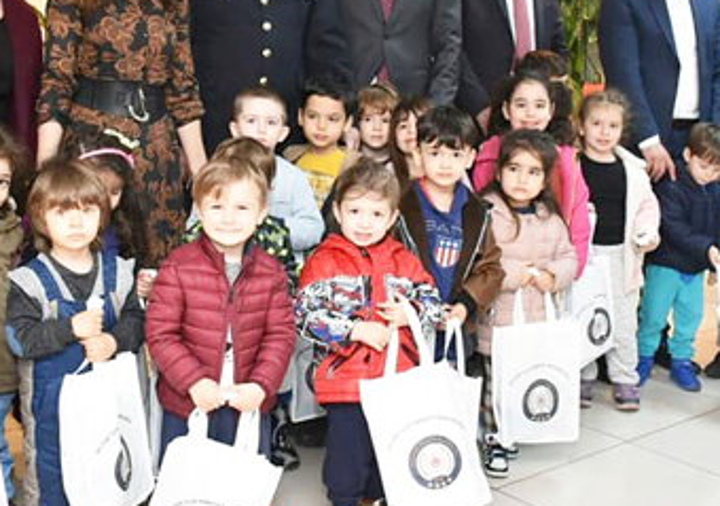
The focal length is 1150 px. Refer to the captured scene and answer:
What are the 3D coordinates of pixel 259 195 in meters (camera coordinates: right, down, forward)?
(-0.24, -0.13, 2.71)

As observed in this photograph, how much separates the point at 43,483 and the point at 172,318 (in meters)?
0.47

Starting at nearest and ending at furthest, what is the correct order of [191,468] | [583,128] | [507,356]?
[191,468] → [507,356] → [583,128]

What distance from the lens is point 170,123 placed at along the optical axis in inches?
126

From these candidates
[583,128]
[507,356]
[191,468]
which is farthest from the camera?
[583,128]

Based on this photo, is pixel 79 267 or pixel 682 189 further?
pixel 682 189

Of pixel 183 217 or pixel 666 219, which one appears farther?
pixel 666 219

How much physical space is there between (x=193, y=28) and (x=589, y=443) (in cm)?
176

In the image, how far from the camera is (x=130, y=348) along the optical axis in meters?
2.70

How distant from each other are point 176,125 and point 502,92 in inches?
41.7

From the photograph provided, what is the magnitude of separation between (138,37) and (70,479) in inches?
47.2

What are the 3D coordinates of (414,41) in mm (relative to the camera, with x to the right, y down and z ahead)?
(187, -733, 3959)

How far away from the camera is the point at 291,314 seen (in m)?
2.79

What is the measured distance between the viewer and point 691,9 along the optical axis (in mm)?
4184

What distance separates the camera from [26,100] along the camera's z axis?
10.2 ft

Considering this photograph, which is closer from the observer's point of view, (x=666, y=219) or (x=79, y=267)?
(x=79, y=267)

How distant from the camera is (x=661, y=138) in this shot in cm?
421

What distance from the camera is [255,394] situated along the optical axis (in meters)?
2.60

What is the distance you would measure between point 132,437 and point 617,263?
1.88 meters

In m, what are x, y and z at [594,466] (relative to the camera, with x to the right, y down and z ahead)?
(0.69, 0.63, 3.41)

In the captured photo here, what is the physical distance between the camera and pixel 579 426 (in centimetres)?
367

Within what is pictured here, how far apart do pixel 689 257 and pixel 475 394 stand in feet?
4.82

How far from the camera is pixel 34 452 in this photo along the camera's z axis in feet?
8.72
